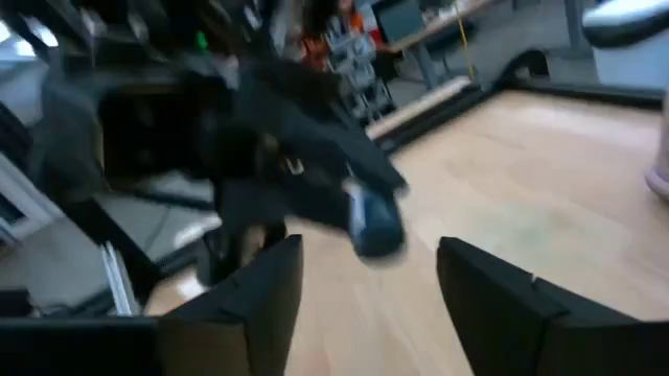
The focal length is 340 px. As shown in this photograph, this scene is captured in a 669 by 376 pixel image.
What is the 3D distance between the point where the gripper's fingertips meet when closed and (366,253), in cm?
0.4

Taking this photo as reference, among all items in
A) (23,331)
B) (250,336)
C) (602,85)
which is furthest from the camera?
(602,85)

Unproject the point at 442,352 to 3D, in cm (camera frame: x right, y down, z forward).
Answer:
(8.4, 12.8, 26.3)

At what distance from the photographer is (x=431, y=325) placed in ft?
0.942

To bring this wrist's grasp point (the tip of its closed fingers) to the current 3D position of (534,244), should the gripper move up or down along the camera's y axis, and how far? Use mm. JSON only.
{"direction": "down", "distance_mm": 33}

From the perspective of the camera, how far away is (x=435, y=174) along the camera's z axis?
481 millimetres

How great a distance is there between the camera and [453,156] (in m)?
0.502

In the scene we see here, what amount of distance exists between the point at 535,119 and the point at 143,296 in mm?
683

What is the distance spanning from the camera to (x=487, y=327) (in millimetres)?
76

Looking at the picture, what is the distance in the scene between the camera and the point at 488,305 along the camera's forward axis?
7.5 centimetres

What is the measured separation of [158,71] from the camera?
0.464 ft

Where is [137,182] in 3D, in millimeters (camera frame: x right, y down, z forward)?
(-84, -3, 142)

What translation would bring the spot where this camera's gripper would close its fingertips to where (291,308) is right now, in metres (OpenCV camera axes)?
(-0.022, 0.013, -0.021)

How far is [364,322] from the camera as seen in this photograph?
1.060 ft

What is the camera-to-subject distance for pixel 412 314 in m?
0.305

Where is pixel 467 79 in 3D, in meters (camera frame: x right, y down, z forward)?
(0.270, -0.223, 0.687)

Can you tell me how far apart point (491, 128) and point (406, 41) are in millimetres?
1673

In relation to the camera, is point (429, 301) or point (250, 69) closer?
point (250, 69)

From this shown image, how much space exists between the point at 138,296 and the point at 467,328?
61.9cm

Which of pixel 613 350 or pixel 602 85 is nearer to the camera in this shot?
pixel 613 350

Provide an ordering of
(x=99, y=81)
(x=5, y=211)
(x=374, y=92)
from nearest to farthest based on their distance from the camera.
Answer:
(x=99, y=81) → (x=374, y=92) → (x=5, y=211)

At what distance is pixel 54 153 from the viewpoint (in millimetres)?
133

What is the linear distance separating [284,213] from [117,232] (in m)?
0.528

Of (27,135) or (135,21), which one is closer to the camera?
(135,21)

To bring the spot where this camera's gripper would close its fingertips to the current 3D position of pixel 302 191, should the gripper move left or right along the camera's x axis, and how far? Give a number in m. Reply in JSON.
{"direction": "left", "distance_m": 0.025}

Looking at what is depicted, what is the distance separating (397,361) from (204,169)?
0.220 meters

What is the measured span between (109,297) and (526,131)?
74.4 cm
